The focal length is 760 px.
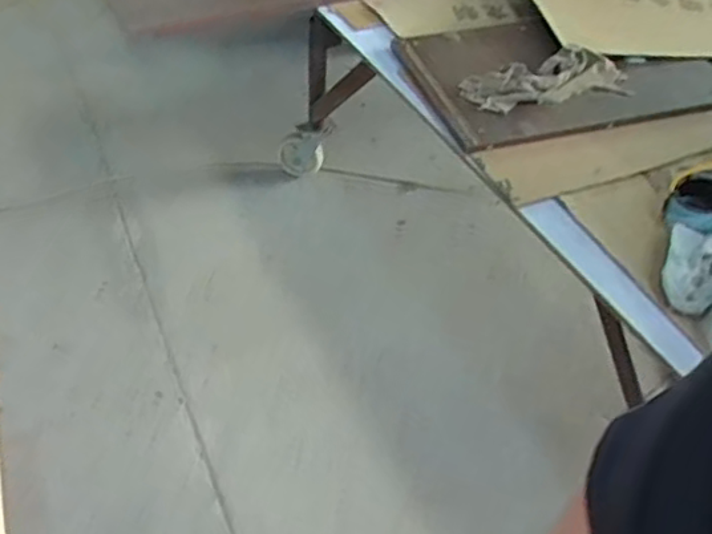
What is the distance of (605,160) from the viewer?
1.26 metres

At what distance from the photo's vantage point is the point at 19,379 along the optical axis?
5.417ft

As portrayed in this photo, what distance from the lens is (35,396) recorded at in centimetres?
162.5

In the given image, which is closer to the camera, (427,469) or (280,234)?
(427,469)

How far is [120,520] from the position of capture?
1.36 m

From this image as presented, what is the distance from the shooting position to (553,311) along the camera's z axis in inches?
72.63

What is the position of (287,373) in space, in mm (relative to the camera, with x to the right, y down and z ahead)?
(-148, 231, 1650)

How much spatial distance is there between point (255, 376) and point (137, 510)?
380 millimetres

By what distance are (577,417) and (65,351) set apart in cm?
112.1

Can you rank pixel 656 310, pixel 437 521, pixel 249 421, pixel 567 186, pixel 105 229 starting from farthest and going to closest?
pixel 105 229 → pixel 249 421 → pixel 437 521 → pixel 567 186 → pixel 656 310

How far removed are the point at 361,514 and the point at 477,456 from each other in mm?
266

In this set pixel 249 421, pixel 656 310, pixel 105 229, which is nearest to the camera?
pixel 656 310

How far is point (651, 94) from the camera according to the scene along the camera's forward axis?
137.0 cm

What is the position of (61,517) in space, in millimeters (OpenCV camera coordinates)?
(-506, 431, 1313)

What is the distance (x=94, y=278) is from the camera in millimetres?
1911

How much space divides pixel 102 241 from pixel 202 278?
0.33 m

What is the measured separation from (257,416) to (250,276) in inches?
14.59

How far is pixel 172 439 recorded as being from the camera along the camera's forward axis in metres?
1.54

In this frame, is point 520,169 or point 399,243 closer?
point 520,169

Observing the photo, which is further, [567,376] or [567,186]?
[567,376]

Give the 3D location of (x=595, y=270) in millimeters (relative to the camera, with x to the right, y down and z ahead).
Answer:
(340, 5, 1082)

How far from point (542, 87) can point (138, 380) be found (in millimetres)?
1030

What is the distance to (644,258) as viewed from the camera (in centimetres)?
113.0
